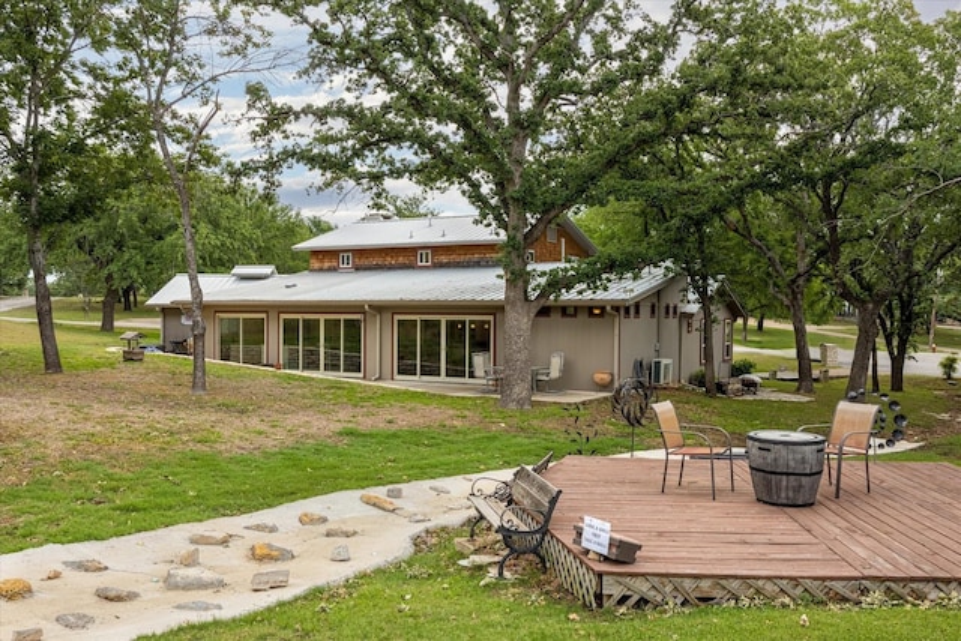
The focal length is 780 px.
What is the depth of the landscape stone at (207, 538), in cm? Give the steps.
Opposite edges: (188, 539), (230, 539)
Physical size ≈ 40.7 cm
Size in pixels = 230 - 188 = 42 px
Depth = focal length * physical size / size in pixels = 780 * 40.7 / 42 = 755.9 cm
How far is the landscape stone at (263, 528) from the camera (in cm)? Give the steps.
Opposite edges: (243, 526), (277, 531)
Physical size ≈ 35.3 cm
Size in pixels = sqrt((277 - 243)^2 + (531 - 526)^2) = 34 px
Depth = focal length * physical size / size in pixels = 780 * 35.3 / 34 = 809.8 cm
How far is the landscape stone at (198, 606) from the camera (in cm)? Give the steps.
Opposite edges: (174, 606), (222, 606)
Physical size ≈ 35.9 cm
Size in pixels = 222 - 174 = 48 px
Depth = focal length * physical size / size in pixels = 780 * 35.9 / 48 = 583.4 cm
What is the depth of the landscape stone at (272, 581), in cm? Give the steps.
Opposite edges: (250, 582), (289, 578)
Physical size ≈ 31.6 cm
Size in pixels = sqrt((289 - 250)^2 + (582 - 578)^2) = 39 px
Depth = focal length * physical size / size in pixels = 780 * 31.6 / 39 = 632.0 cm
